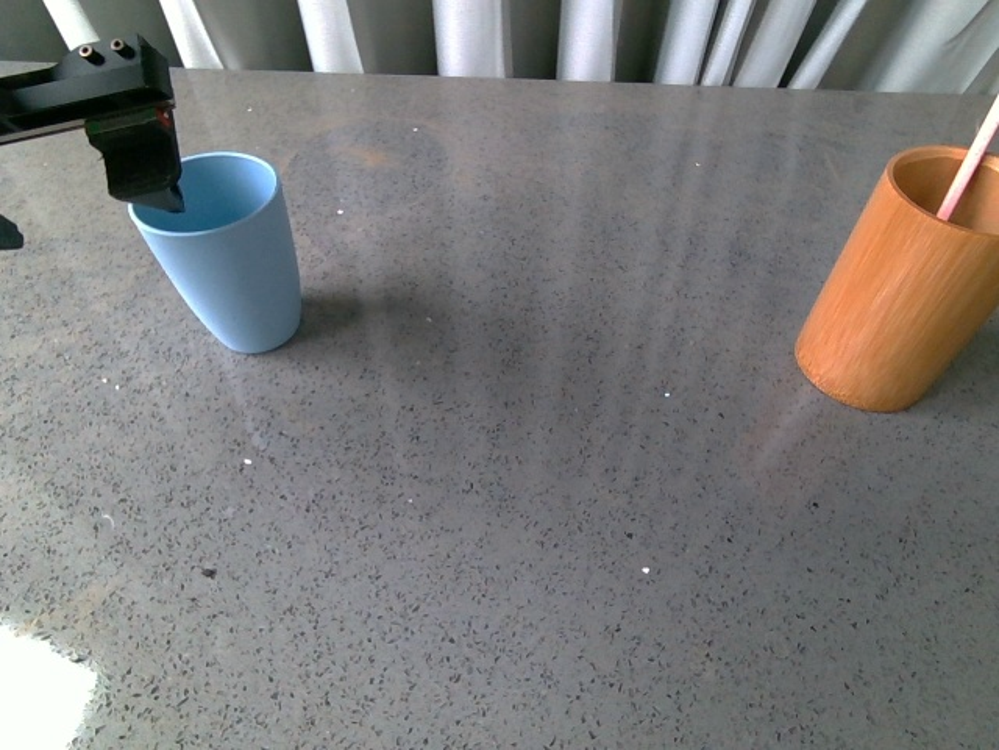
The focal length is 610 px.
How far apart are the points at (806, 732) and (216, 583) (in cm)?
28.4
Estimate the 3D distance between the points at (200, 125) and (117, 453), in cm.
38.6
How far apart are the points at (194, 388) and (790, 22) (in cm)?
64.2
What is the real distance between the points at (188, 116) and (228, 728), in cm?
57.2
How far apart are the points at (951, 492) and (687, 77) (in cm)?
49.8
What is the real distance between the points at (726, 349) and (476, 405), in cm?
17.5
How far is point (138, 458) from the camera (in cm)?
35.0
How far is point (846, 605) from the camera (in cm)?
30.3
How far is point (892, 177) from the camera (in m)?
0.316
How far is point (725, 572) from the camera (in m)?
0.313
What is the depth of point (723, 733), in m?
0.267
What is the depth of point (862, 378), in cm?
36.6
